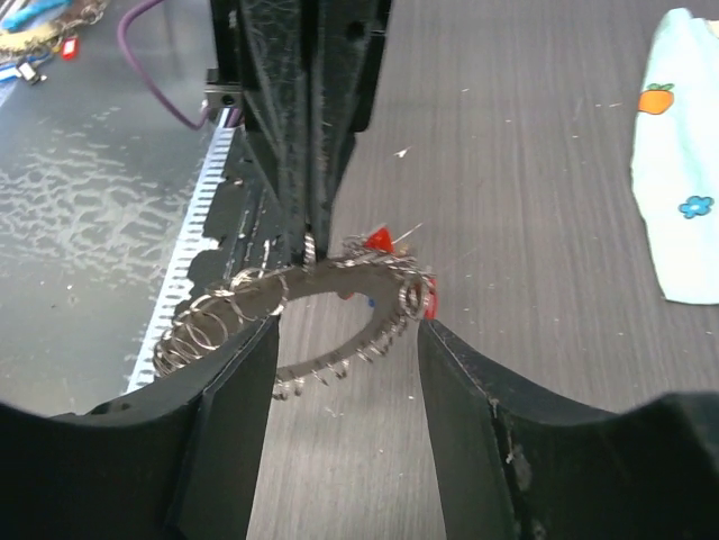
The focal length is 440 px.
the surface at [107, 48] distance to camera:
64.5 cm
camera depth of the surface at [543, 187]:
45.3 cm
closer one (the surface at [431, 251], the surface at [385, 415]):
the surface at [385, 415]
depth of the surface at [73, 32]:
66.9 cm
the surface at [28, 347] vs the surface at [560, 365] closest:
the surface at [560, 365]
the surface at [560, 365] / the surface at [431, 251] distance:
15.3 cm
